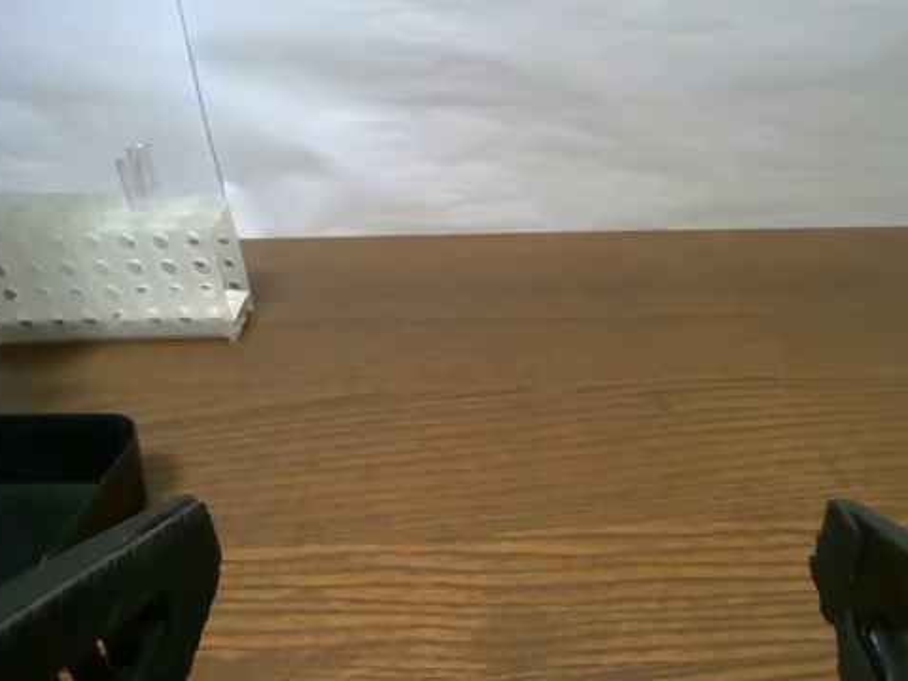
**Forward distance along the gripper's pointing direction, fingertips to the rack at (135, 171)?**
0.353 metres ahead.

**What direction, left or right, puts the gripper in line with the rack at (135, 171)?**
Left, as far as I can tell.

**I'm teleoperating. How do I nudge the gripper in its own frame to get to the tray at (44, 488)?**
Move 0.257 metres to the left, 0.151 metres down and 0.177 metres forward.

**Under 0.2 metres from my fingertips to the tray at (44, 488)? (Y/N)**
N

